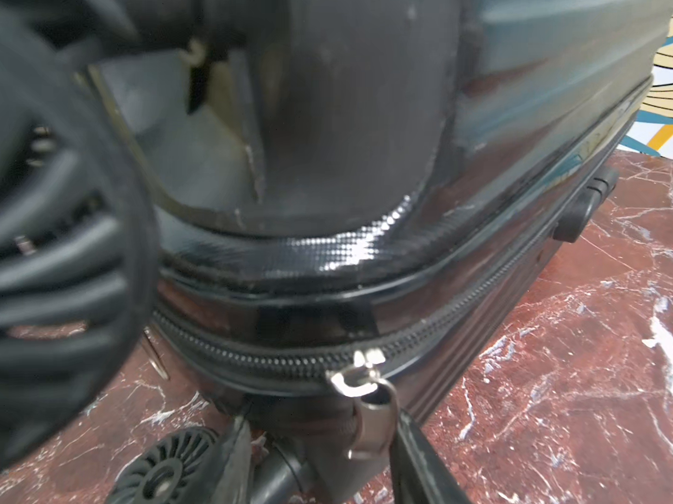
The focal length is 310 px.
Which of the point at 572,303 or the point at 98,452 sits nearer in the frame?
the point at 98,452

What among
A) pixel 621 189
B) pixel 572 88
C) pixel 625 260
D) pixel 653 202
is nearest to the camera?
pixel 572 88

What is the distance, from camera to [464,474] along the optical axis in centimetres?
16.5

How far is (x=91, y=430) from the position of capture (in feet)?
0.61

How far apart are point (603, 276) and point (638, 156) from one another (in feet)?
0.98

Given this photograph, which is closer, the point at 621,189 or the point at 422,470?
the point at 422,470

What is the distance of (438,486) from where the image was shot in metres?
0.07

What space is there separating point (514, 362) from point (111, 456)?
25.5 cm

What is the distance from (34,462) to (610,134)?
0.37m

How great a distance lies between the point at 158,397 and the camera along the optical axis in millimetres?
202

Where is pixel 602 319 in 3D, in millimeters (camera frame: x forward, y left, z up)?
(238, -193, -45)

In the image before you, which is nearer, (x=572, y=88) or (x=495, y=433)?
(x=572, y=88)

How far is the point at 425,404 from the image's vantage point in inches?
5.31

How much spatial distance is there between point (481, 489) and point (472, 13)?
0.19 m

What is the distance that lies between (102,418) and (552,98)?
0.28 m

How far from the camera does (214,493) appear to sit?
0.06 meters

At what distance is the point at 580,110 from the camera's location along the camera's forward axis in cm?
12.5

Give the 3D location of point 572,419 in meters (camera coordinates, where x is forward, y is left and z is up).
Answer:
(0.185, -0.133, -0.088)

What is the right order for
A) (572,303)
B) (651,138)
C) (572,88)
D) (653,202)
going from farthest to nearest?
1. (651,138)
2. (653,202)
3. (572,303)
4. (572,88)

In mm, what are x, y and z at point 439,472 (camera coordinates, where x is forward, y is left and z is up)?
(70, -22, -45)

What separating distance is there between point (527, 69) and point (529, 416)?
0.18 meters

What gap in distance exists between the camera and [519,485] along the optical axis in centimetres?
16.2

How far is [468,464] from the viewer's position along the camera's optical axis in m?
0.17
